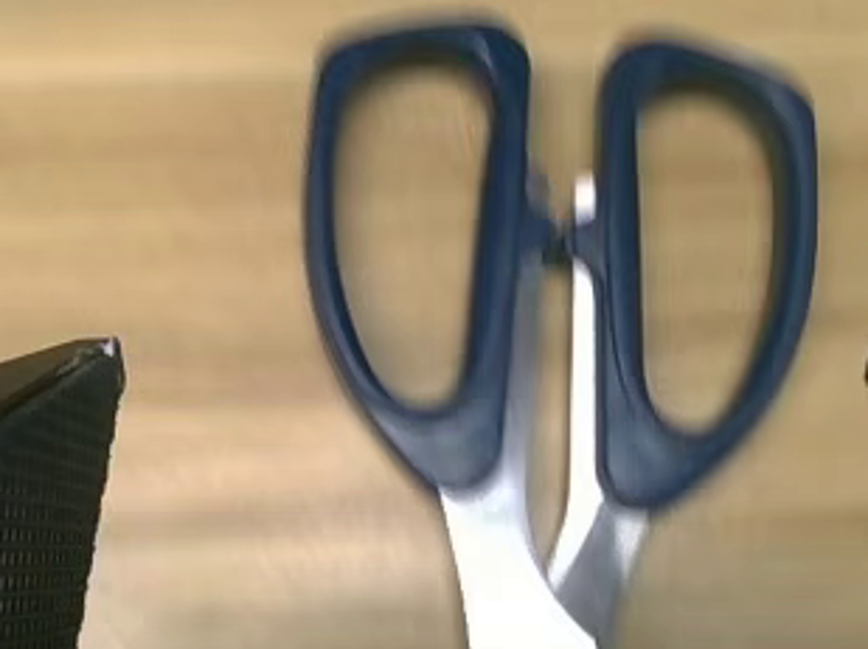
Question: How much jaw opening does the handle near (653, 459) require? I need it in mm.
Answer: ~36mm

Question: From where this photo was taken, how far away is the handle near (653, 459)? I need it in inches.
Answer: ~6.5in

